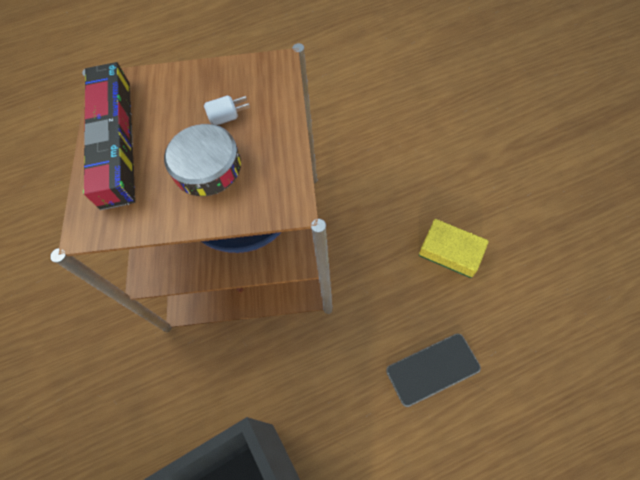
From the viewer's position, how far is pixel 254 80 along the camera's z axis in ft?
1.962

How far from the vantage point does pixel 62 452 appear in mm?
730

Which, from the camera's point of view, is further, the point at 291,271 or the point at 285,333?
the point at 285,333

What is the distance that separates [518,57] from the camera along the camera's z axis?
3.437 feet

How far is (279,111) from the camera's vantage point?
573 mm

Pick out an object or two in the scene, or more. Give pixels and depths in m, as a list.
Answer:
- box (108, 137): 0.520 m
- charger (224, 109): 0.550 m
- sponge (453, 248): 0.808 m
- can (203, 160): 0.503 m

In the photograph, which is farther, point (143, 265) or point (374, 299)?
point (374, 299)

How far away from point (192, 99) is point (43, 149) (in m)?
0.616

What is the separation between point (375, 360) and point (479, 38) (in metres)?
0.824

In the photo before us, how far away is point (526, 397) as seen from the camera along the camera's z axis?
73.1 cm

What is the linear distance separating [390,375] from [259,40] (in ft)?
2.836

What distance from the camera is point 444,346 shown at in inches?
30.09

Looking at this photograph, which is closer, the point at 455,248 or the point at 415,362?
the point at 415,362

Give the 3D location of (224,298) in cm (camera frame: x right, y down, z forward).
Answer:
(-17.8, 10.9, 82.3)

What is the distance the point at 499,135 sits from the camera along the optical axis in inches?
37.62

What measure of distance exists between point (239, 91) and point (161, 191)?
174 millimetres

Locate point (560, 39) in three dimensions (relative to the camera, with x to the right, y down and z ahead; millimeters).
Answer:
(581, -484, 1065)

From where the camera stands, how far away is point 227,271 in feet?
2.179
